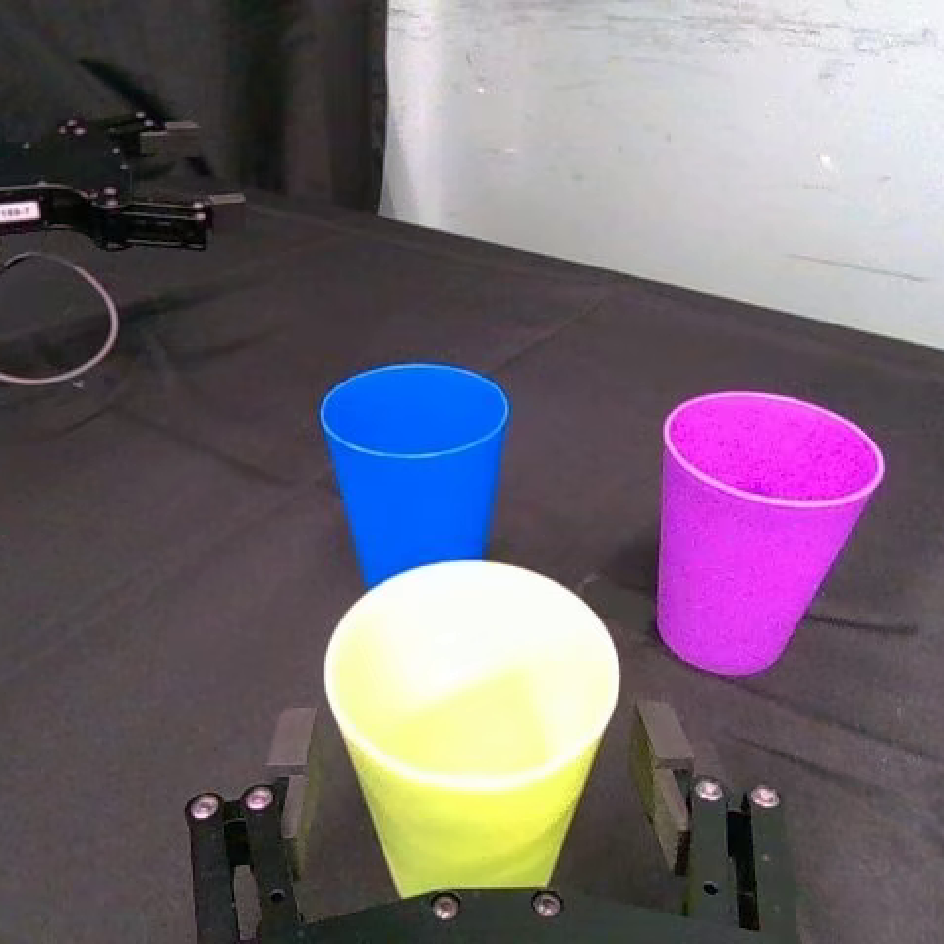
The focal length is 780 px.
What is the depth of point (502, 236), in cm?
97.7
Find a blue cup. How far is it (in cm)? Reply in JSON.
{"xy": [413, 474], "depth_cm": 24.0}
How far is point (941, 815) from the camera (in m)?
0.22
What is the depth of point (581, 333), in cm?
50.0
